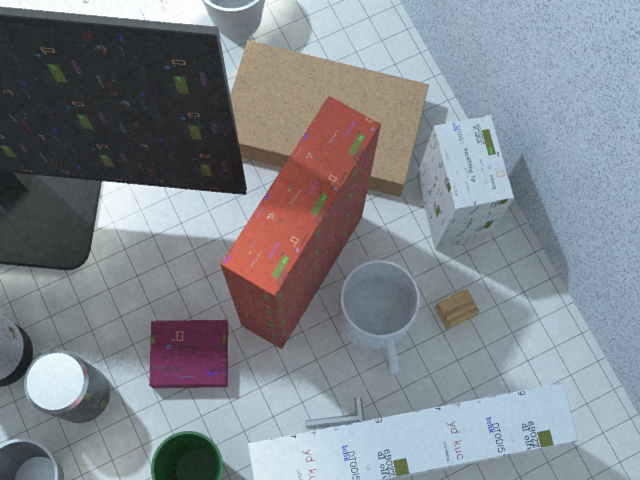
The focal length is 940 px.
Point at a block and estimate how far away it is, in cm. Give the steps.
Location: (456, 309)
Endpoints: (440, 317), (473, 301)
Size in pixels = sqrt((473 - 440)^2 + (317 - 301)^2) = 37 px
Actual size ≈ 4.3 cm
Depth = focal length * actual size / size in pixels = 940 * 4.3 / 37 = 109.2 cm
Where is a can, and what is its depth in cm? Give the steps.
Location: (66, 387)
Endpoints: (53, 415), (81, 359)
Size in pixels = sqrt((81 - 53)^2 + (415 - 359)^2) = 63 px
Actual size ≈ 6.2 cm
Depth = focal length * actual size / size in pixels = 940 * 6.2 / 63 = 92.5 cm
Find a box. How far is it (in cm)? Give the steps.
Location: (189, 354)
Endpoints: (150, 353), (227, 353)
Size in pixels = 227 - 150 = 77 px
Actual size ≈ 8.7 cm
Depth = focal length * actual size / size in pixels = 940 * 8.7 / 77 = 106.2 cm
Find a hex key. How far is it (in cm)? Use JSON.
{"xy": [339, 418], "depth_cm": 107.5}
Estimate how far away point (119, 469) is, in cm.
106.3
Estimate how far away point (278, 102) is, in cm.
113.6
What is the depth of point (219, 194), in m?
1.153
